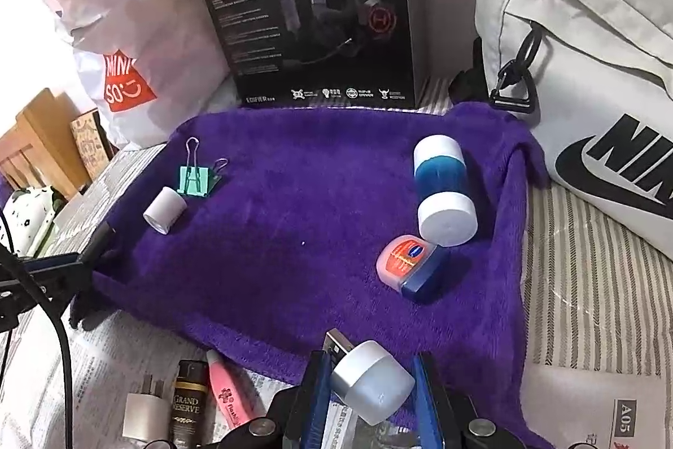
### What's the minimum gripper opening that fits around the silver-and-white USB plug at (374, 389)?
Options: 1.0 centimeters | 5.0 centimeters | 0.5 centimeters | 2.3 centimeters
2.3 centimeters

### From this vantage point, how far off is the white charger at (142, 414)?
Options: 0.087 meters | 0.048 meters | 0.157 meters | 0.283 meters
0.157 meters

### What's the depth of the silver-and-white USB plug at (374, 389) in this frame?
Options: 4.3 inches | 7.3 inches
4.3 inches

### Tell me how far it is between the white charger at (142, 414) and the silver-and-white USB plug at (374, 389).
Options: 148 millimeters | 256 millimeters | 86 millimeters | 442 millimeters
148 millimeters

